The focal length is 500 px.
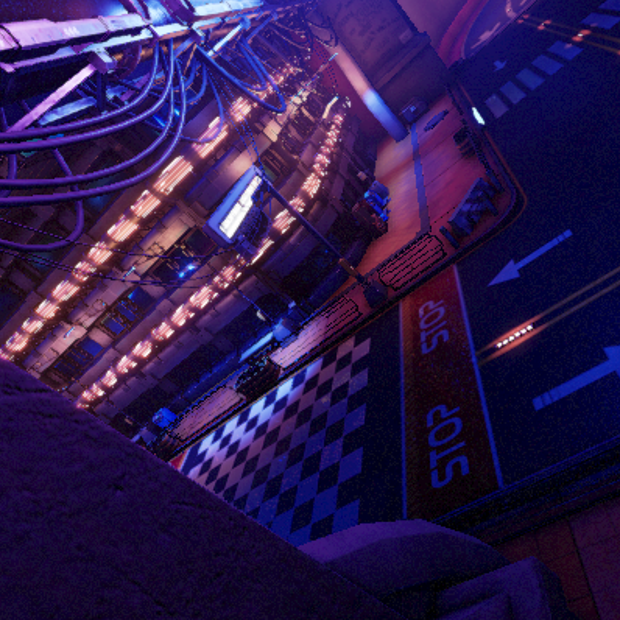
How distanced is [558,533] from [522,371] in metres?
4.37

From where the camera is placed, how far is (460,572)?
487 centimetres

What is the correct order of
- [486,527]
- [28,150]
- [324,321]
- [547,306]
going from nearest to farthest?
[28,150] → [486,527] → [547,306] → [324,321]

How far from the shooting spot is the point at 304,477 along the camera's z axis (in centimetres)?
1606

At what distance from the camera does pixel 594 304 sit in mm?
11456

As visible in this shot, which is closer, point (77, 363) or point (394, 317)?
point (394, 317)

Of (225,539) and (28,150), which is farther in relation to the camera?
(28,150)

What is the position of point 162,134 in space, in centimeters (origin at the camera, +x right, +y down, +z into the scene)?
(-291, -356, 1053)

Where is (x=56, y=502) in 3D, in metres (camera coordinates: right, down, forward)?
(-1.19, 0.92, 2.53)

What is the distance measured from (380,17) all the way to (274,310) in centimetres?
2486

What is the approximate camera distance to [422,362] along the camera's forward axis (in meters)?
15.4

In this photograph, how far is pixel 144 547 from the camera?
2693 millimetres

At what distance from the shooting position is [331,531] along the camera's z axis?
13.3 m

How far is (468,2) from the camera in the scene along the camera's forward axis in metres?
55.3

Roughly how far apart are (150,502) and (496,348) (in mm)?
11813

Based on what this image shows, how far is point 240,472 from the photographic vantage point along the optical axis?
64.7 feet

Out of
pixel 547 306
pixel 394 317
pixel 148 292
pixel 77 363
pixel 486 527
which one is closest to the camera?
pixel 486 527

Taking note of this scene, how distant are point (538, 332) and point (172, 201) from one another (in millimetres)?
16894

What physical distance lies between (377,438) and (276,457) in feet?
17.3

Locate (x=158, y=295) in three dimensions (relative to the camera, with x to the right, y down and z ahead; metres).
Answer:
(-7.68, -0.76, 26.93)

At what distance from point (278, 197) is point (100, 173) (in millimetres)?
10700

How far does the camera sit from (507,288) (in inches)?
576

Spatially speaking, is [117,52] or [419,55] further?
[419,55]
